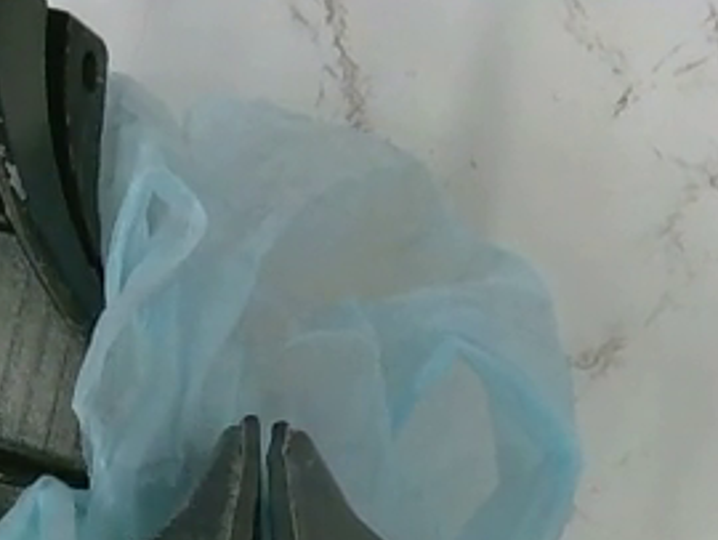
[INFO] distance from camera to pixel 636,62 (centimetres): 43
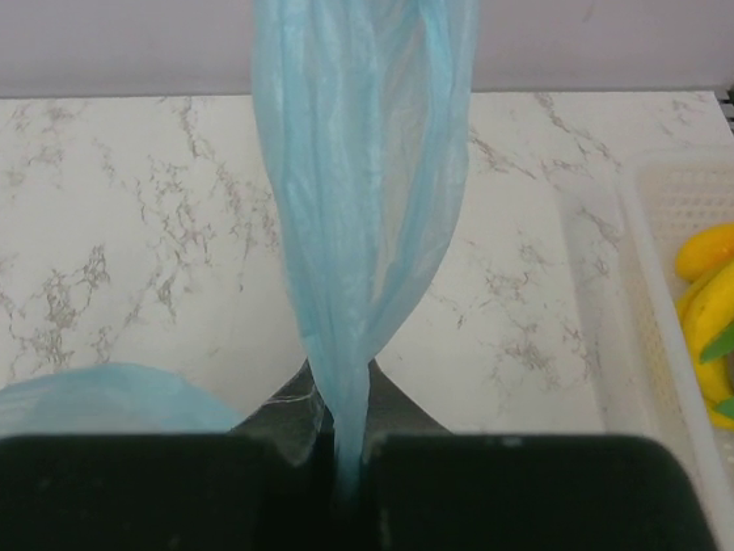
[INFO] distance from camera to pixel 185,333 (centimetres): 46
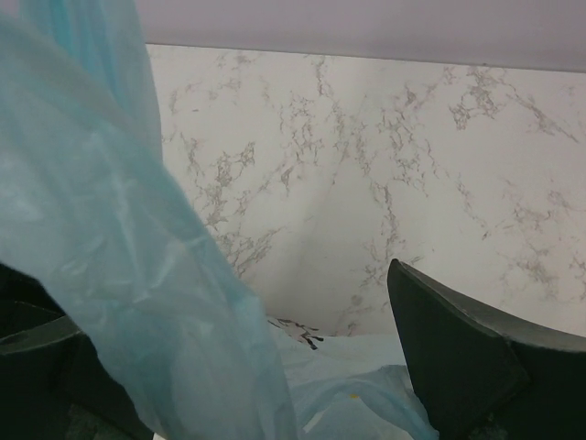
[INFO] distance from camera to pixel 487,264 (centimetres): 41
